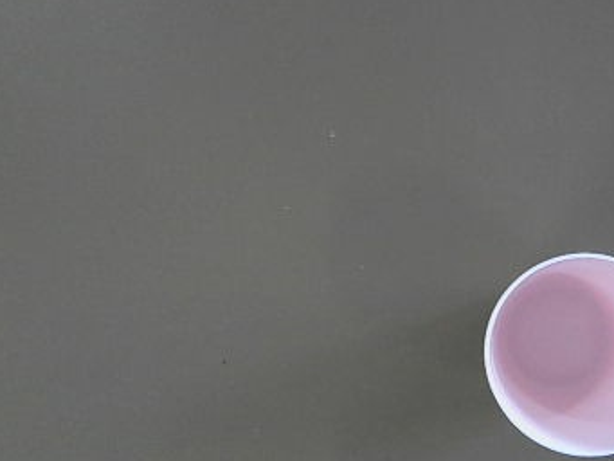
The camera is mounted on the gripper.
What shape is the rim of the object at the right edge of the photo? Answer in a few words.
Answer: Round, like a circle
Tell me the distance between the camera and the pink cup located at 589,352. No need to be exact.
Answer: I'd estimate 38 cm.
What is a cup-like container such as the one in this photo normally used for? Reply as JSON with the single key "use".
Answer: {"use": "holding drinks or other contents"}
Does pixel 11,132 lie beyond 93 cm of the camera?
Answer: no
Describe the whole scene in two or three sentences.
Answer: A plain, dark grey surface fills most of the view, with a few tiny specks on it. In the lower right corner is a pink cup-like container with a pale rim, seen from above and partly cut off by the edge of the photo.
How far is pixel 11,132 located from the pink cup located at 589,352? No need to be exact.
Answer: 30 cm
